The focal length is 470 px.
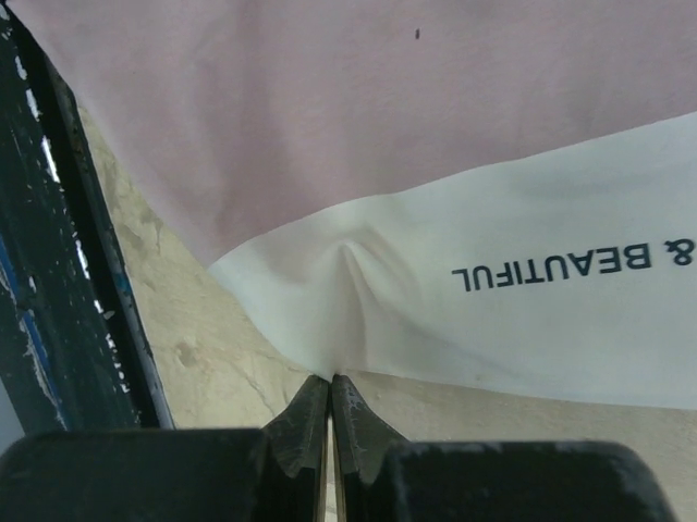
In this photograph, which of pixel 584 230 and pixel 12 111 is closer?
pixel 584 230

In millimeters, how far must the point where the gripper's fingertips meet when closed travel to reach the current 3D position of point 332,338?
25

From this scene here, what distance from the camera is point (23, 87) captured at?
189 millimetres

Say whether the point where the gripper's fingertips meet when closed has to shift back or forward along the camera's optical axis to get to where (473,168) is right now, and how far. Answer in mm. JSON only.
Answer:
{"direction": "back", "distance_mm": 19}

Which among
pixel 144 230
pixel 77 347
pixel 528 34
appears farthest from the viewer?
pixel 77 347

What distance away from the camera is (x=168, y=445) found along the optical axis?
0.106 feet

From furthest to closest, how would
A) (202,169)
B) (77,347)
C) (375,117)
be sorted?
(77,347), (202,169), (375,117)

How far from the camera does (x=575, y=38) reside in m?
0.107

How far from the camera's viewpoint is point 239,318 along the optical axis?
189 millimetres

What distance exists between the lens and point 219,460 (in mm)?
32

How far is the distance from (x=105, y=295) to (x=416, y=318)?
15.4cm

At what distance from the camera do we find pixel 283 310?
17.2 cm

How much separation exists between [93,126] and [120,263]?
0.196ft

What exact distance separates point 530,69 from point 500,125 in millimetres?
14

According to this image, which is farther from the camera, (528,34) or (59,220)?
(59,220)

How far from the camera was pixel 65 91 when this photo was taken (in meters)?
0.185

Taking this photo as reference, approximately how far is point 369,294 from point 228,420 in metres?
0.107

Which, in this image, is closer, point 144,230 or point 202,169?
point 202,169

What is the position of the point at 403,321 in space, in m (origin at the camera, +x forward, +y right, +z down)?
(0.153, 0.018, 0.020)

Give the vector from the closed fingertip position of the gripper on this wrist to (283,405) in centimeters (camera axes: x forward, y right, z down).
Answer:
(5.1, -2.1, 2.3)

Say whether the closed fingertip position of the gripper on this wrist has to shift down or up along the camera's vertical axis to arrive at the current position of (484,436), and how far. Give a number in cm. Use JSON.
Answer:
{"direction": "down", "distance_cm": 2.2}

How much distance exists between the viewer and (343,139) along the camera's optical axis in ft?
0.462

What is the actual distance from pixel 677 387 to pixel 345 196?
0.106 metres

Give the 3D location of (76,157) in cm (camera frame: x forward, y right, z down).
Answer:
(19.5, -11.4, -4.4)

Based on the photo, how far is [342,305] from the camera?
0.163m

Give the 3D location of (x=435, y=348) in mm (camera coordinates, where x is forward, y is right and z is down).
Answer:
(153, 28, 28)

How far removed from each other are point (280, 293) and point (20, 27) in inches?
5.77
